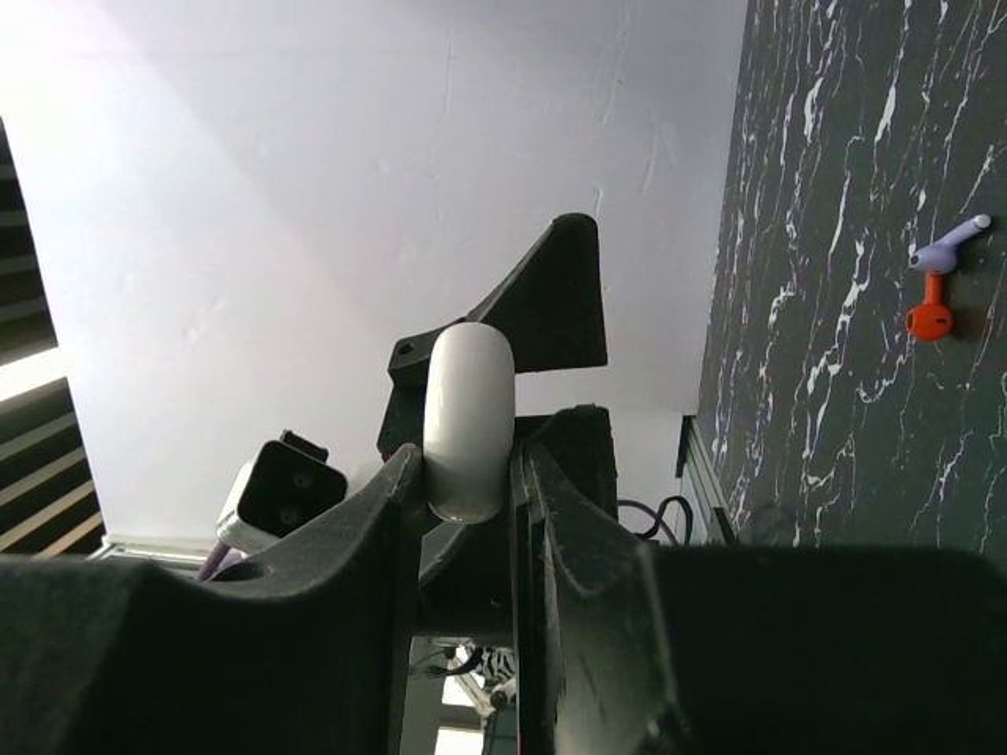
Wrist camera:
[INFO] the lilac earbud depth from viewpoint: 9.8 in
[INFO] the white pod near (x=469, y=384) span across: 0.8 in
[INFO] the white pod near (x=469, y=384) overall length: 1.8 in
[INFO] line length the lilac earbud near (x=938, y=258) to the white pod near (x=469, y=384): 8.8 in
